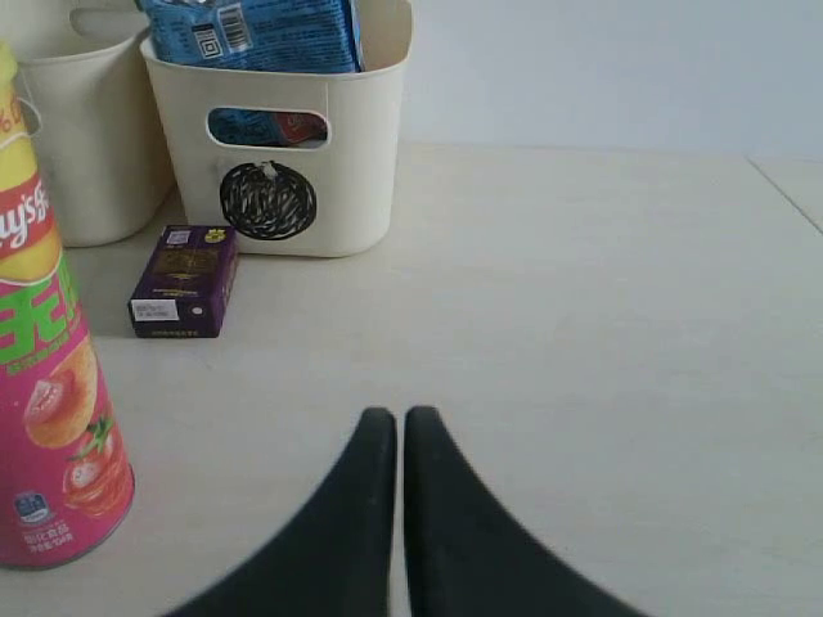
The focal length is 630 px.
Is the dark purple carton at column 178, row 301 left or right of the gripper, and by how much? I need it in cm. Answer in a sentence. The left/right displacement of the dark purple carton relative to the tool tip is 13.5 cm left.
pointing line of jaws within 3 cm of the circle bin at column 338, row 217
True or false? False.
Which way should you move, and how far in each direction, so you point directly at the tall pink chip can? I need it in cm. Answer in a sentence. For a straight-on approach to the tall pink chip can, shift the end effector 13.3 cm left and 9.1 cm down.
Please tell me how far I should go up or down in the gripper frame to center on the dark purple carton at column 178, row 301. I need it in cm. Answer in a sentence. The up/down move of the end effector in its own frame that lines it up with the dark purple carton at column 178, row 301 is 7.3 cm down.
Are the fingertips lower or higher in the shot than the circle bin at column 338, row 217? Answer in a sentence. The fingertips are lower in the shot.
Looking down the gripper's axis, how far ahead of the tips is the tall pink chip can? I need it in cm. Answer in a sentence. The approach depth from the fingertips to the tall pink chip can is about 11.0 cm.
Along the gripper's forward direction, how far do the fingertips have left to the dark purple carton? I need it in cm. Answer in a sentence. The forward distance from the fingertips along the tool axis to the dark purple carton is 25.4 cm.
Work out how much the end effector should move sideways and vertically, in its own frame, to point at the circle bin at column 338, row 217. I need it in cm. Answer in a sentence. The sideways and vertical offset from the gripper's axis to the circle bin at column 338, row 217 is 4.6 cm left and 4.3 cm down.
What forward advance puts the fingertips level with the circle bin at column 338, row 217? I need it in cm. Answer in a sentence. The forward offset of the circle bin at column 338, row 217 from the gripper's fingertips along the gripper's pointing direction is 33.8 cm.
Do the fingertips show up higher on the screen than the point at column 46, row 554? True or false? True.
